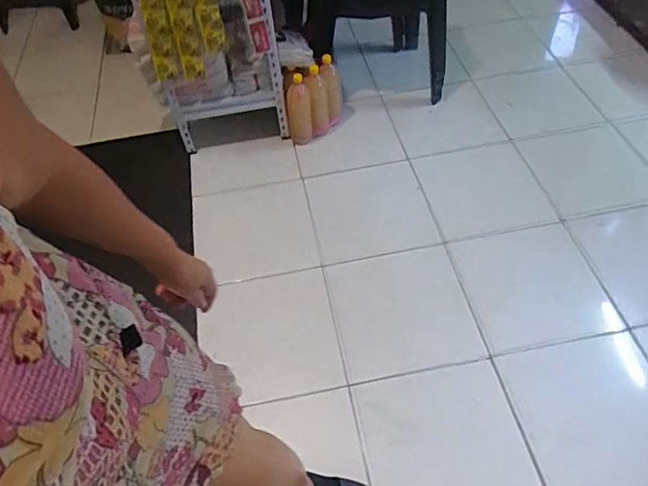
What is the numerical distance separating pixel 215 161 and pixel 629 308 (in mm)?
1468

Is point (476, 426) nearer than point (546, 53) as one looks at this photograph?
Yes

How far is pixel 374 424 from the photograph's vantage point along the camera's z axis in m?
1.283

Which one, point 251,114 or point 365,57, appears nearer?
point 251,114

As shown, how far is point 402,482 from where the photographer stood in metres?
1.202

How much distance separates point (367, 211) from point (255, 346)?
64.3cm

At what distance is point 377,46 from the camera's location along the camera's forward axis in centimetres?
211.1

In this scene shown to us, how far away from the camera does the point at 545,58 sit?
2241mm

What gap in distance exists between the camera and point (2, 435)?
0.220 m

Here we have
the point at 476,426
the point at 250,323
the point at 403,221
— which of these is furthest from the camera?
the point at 403,221

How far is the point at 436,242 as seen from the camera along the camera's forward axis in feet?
5.281

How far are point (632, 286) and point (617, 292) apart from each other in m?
0.050

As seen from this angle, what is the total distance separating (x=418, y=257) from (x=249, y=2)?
926mm

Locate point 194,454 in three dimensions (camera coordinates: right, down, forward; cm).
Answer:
(-14.1, 23.1, 54.9)

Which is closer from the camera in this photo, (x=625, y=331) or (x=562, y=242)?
(x=625, y=331)

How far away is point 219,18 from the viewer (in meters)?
1.536

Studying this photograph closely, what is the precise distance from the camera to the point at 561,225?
156.4cm

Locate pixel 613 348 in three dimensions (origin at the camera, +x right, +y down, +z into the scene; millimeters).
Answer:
(770, 280, 1340)

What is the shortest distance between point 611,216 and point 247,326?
1.197 m

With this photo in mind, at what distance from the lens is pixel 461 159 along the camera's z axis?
180.8 cm

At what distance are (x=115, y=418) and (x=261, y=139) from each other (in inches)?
64.57

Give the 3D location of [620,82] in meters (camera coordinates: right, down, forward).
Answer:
(1.144, -0.619, 1.943)

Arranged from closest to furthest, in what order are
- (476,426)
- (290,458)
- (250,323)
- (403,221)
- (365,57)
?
(290,458) → (476,426) → (250,323) → (403,221) → (365,57)
